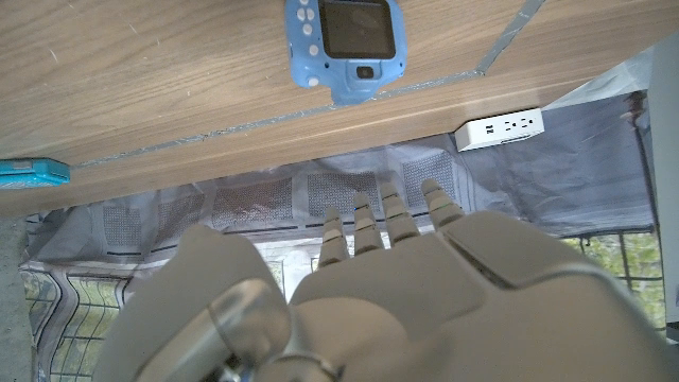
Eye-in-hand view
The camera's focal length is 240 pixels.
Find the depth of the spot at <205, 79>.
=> approx. 21.7 cm
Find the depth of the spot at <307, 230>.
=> approx. 54.6 cm
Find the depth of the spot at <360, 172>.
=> approx. 58.8 cm
